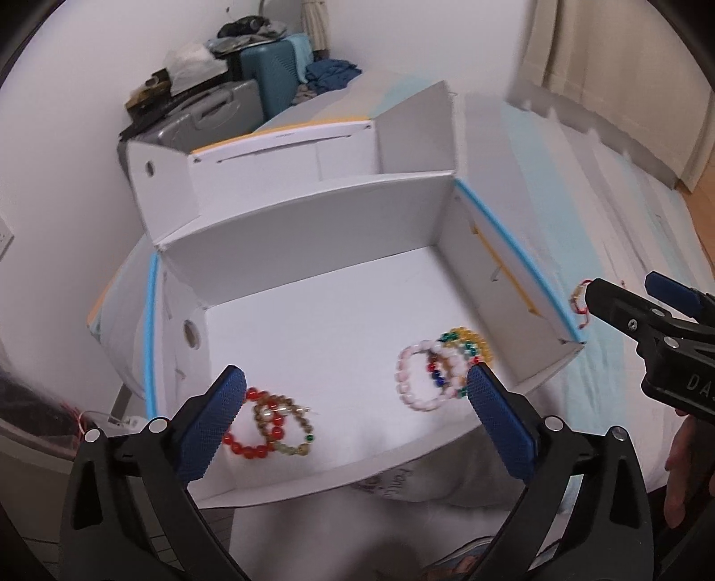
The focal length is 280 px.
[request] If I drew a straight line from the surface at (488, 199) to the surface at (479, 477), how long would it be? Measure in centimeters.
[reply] 46 centimeters.
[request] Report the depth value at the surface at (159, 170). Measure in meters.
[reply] 0.24 meters.
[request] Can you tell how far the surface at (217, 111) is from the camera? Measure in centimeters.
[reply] 57 centimeters.
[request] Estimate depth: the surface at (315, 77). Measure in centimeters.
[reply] 84 centimeters.
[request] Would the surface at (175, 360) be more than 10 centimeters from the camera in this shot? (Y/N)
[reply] Y.
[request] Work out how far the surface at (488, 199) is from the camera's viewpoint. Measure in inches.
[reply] 18 inches.
